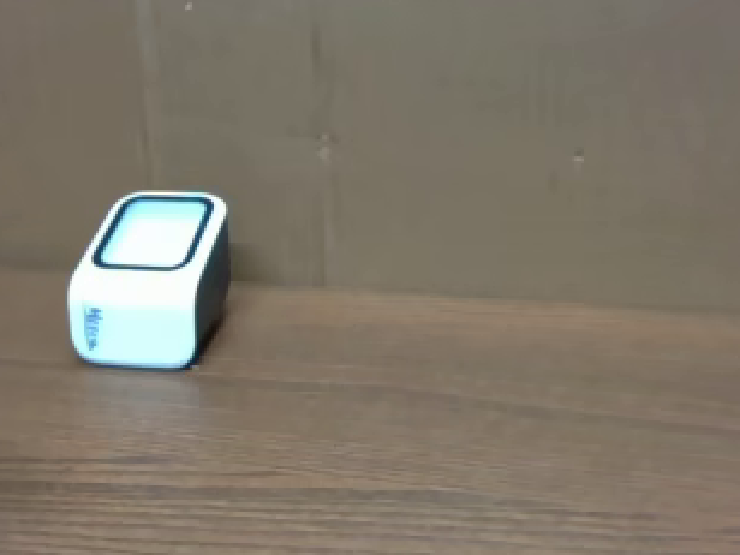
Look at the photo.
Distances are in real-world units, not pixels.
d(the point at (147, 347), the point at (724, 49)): 43cm
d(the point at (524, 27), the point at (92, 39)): 34cm
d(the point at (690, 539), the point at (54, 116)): 57cm
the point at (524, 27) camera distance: 55cm
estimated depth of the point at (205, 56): 61cm
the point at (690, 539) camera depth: 37cm
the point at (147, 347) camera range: 51cm
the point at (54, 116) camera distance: 65cm
